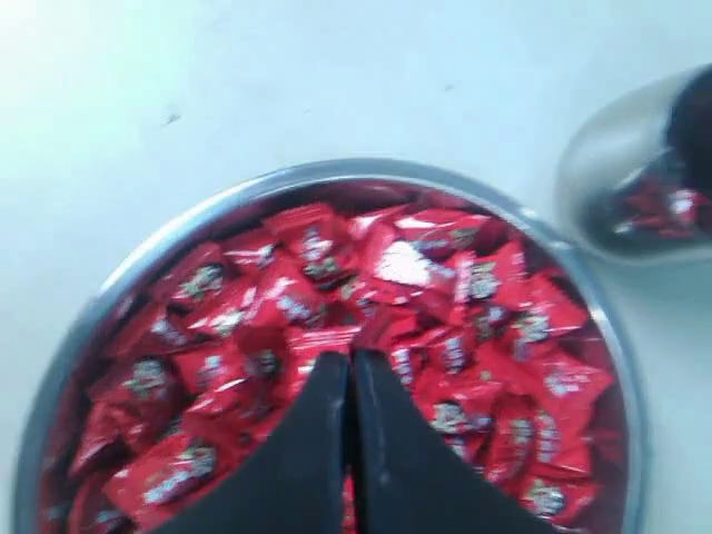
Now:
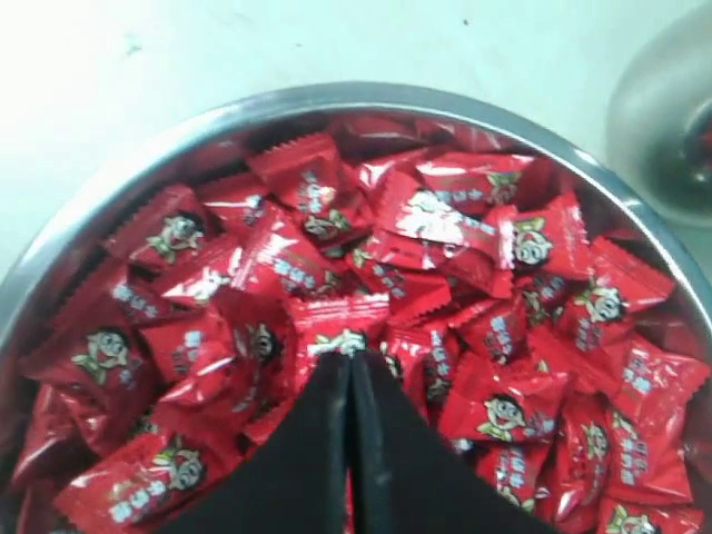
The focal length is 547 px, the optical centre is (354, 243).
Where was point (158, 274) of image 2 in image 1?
[188, 311]
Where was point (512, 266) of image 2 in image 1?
[465, 300]
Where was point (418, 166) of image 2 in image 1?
[398, 221]
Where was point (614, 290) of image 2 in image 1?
[544, 318]
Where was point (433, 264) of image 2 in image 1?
[403, 300]
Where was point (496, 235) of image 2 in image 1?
[454, 276]
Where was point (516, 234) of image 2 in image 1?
[471, 275]
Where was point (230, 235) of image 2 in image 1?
[246, 278]
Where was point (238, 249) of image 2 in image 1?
[251, 289]
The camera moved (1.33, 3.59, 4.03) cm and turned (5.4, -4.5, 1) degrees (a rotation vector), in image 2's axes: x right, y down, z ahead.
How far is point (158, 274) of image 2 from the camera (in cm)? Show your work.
Match in image 1: (188, 311)
Lens distortion: small
Without the rotation = (188, 311) rotated by (-5.4, 4.5, -1) degrees = (233, 365)
Shift in y = 365 - 274 = 91 px
Pixels from centre = 365 - 243 = 122 px
Depth = (focal length * move down - pixels from centre * move ahead) / shift = (547 * 3.59 - 122 * 4.03) / 91 = (1963.73 - 491.66) / 91 = 1472.07 / 91 = 16.2 cm
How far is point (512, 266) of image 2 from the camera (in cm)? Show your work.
Match in image 1: (465, 300)
Lens distortion: small
Without the rotation = (465, 300) rotated by (-5.4, 4.5, -1) degrees = (514, 352)
Shift in y = 352 - 266 = 86 px
Pixels from centre = 352 - 243 = 109 px
Depth = (focal length * move down - pixels from centre * move ahead) / shift = (547 * 3.59 - 109 * 4.03) / 86 = (1963.73 - 439.27) / 86 = 1524.46 / 86 = 17.7 cm
